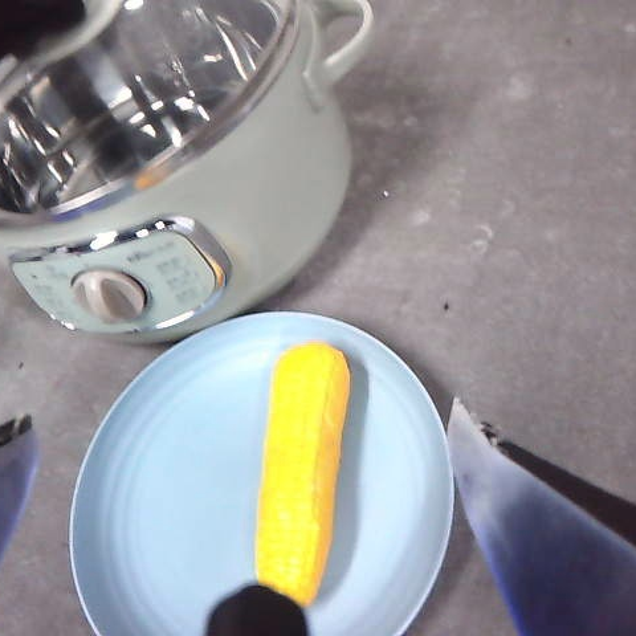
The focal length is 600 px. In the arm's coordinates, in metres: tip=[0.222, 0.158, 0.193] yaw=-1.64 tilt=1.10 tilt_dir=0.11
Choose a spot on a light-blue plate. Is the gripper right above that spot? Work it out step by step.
Light-blue plate: at (162, 526)
Where the gripper would land: (372, 619)
Offset right in the picture ≈ -0.109 m
Offset up in the picture ≈ 0.054 m
Picture right, in the arm's axes = (cos(yaw), sin(yaw)) = (cos(-1.64), sin(-1.64)) = (-0.069, -0.998)
Picture up, in the arm's axes = (-sin(yaw), cos(yaw)) = (0.998, -0.069)
Move = offset right × picture right + offset up × picture up = -0.109 × (-0.069, -0.998) + 0.054 × (0.998, -0.069) = (0.061, 0.105) m
New position = tip + move = (0.222, 0.158) + (0.061, 0.105) = (0.283, 0.263) m
Distance to move = √(0.061² + 0.105²) = 0.121 m
Lined up (within 0.02 m)? 0.121 ≥ 0.02, so no
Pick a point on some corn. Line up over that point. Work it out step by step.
Corn: at (309, 391)
Where the gripper would land: (372, 619)
Offset right in the picture ≈ -0.014 m
Offset up in the picture ≈ 0.097 m
Picture right, in the arm's axes = (cos(yaw), sin(yaw)) = (cos(-1.64), sin(-1.64)) = (-0.069, -0.998)
Picture up, in the arm's axes = (-sin(yaw), cos(yaw)) = (0.998, -0.069)
Move = offset right × picture right + offset up × picture up = -0.014 × (-0.069, -0.998) + 0.097 × (0.998, -0.069) = (0.098, 0.007) m
New position = tip + move = (0.222, 0.158) + (0.098, 0.007) = (0.320, 0.165) m
Distance to move = √(0.098² + 0.007²) = 0.098 m
Lined up before the move (within 0.02 m)? 0.098 ≥ 0.02, so no
